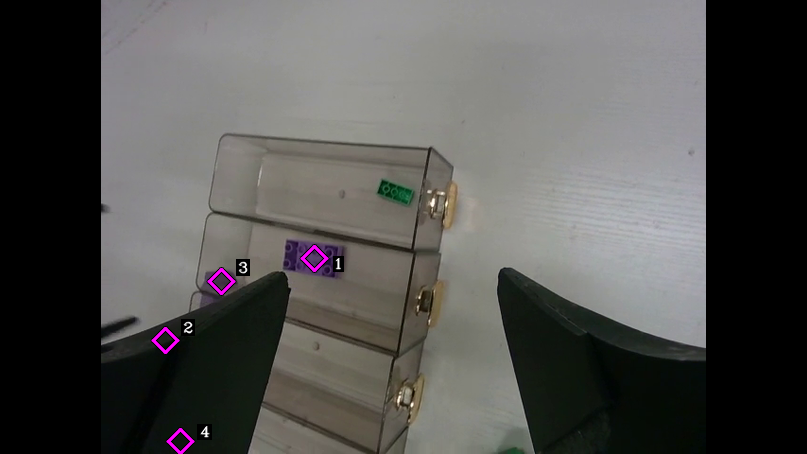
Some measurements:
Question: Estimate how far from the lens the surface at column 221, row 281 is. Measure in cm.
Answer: Around 39.4 cm

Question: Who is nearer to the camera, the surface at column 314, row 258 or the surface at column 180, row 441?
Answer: The surface at column 180, row 441

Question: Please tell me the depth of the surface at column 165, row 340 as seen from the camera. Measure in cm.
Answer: Around 8.0 cm

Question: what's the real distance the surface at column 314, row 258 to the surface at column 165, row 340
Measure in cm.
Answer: Around 28.5 cm

